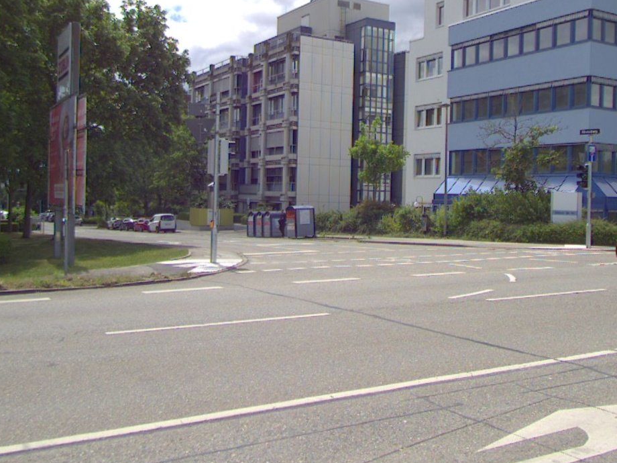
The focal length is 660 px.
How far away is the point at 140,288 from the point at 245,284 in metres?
1.86

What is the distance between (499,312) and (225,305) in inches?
145

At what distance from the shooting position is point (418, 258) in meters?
17.7

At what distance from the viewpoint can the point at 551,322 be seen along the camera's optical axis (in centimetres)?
823

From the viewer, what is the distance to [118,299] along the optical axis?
381 inches

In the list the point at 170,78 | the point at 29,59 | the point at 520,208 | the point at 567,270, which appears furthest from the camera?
the point at 520,208

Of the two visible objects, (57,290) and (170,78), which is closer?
(57,290)

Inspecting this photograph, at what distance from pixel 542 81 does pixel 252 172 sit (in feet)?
129

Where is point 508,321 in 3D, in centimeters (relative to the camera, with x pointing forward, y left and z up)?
(851, -249, -107)

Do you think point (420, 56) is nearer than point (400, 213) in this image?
No

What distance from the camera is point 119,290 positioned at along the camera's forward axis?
10628 millimetres

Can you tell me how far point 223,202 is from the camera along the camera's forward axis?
69.0 meters

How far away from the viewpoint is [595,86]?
39.2 meters

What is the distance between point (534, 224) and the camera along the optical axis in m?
29.7

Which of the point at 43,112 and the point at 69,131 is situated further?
the point at 43,112

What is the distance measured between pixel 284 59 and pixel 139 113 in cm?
3622

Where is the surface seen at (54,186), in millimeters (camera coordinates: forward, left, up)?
(19627, 7751, 1296)

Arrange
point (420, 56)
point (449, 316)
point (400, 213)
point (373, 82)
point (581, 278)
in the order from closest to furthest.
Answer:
1. point (449, 316)
2. point (581, 278)
3. point (400, 213)
4. point (420, 56)
5. point (373, 82)

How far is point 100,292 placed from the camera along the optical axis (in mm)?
10441

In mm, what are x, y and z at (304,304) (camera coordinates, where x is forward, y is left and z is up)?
(9384, 78, -975)

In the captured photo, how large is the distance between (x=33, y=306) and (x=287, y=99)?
56.9 m

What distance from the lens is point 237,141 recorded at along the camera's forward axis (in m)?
75.0

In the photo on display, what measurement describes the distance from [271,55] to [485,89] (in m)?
28.0
